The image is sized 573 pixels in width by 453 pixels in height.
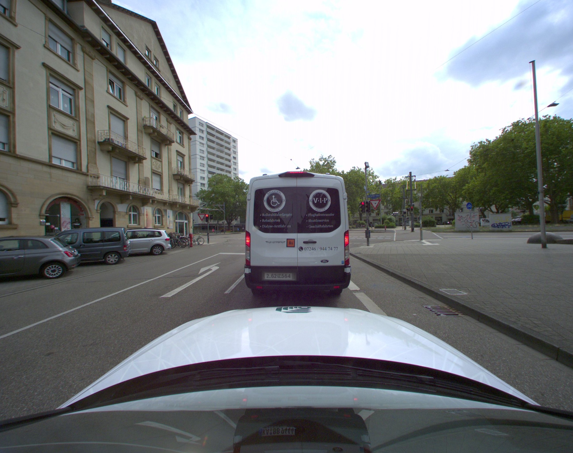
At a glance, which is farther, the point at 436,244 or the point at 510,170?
the point at 510,170

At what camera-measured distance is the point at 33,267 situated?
733 centimetres

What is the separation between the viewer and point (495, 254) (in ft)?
26.7

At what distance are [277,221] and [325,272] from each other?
48.9 inches

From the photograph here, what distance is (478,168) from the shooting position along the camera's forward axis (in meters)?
55.5

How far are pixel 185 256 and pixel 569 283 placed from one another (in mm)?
14769

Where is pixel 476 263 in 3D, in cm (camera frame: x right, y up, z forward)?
(582, -118, 672)

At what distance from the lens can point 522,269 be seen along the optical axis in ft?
18.6

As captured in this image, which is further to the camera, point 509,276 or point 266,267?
point 509,276

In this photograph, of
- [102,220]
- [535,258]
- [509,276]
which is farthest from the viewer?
[102,220]

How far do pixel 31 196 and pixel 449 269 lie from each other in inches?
793

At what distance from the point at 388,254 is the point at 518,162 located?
5223cm

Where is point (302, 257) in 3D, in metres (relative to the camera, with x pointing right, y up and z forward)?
(0.22, -0.57, 3.86)

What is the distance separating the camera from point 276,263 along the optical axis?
3844 mm

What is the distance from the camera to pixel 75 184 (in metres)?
14.5

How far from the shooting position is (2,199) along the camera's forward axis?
11.0 meters

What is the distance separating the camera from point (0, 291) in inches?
243

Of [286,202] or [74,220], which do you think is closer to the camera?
[286,202]

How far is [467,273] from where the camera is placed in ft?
18.5

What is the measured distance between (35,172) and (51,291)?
10983 mm

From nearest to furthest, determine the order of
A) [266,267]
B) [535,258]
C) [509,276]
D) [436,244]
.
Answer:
1. [266,267]
2. [509,276]
3. [535,258]
4. [436,244]

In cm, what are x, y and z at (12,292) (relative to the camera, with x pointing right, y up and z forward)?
(-793, -188, 611)

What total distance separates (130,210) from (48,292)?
17149mm
